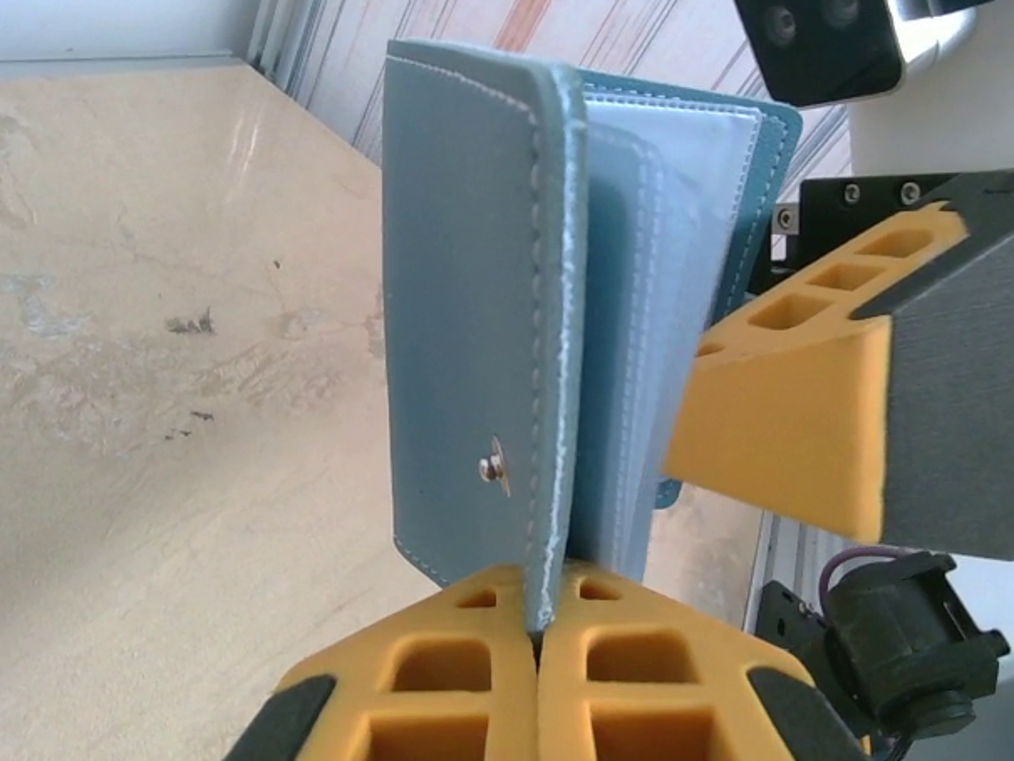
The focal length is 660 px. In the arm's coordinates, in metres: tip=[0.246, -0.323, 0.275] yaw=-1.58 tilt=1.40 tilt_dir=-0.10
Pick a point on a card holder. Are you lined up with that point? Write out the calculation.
Card holder: pixel (468, 326)
Going straight down, the gripper lands at: (535, 592)
Error right in the image ~ -0.024 m
Error up in the image ~ 0.022 m
Image right, in the arm's axes = (cos(yaw), sin(yaw)) = (cos(-1.58), sin(-1.58)) = (-0.009, -1.000)
Image up, in the arm's axes = (-sin(yaw), cos(yaw)) = (1.000, -0.009)
Move = error right * image right + error up * image up = -0.024 * (-0.009, -1.000) + 0.022 * (1.000, -0.009) = (0.022, 0.024) m
New position = tip + move = (0.246, -0.323) + (0.022, 0.024) = (0.268, -0.299) m
Length of the move = sqrt(0.022**2 + 0.024**2) = 0.033 m
Lined up (within 0.02 m)? 0.033 >= 0.02, so no
